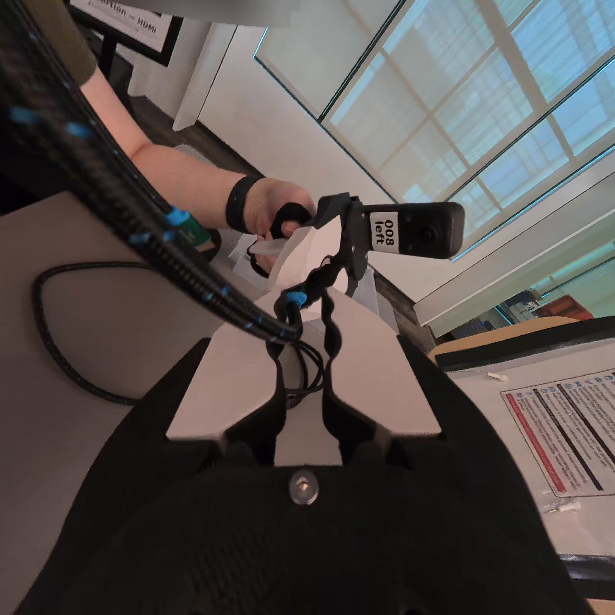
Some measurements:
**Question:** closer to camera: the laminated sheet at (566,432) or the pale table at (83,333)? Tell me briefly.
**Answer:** The pale table sits closer.

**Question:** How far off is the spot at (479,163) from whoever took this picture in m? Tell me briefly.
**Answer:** I'd say 2.60 m.

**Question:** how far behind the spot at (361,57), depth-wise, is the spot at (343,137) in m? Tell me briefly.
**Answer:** Roughly 0.37 m.

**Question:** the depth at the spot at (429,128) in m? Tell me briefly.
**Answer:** About 2.43 m.

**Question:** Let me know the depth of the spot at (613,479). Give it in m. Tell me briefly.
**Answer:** It's roughly 0.27 m from the lens.

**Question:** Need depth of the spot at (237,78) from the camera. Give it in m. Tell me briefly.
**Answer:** It's about 2.22 m away.

